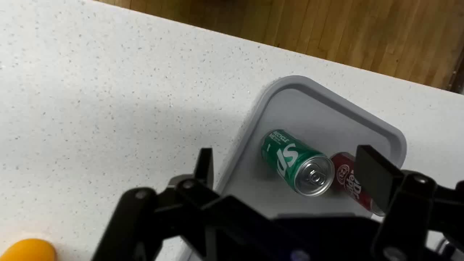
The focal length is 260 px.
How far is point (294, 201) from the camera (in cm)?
44.7
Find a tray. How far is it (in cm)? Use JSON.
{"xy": [298, 108], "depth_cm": 39.9}
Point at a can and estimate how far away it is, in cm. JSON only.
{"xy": [300, 163], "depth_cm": 30.2}
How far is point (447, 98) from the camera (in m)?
0.478
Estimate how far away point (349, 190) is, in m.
0.392
